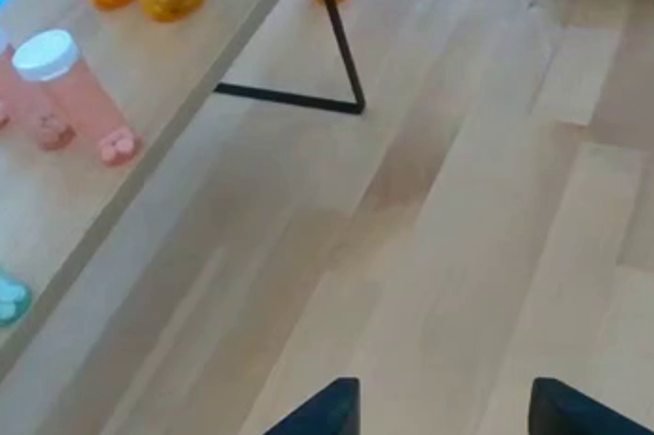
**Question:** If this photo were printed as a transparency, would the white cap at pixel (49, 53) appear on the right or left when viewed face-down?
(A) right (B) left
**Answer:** A

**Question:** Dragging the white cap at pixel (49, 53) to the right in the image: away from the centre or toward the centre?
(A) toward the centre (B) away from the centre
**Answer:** A

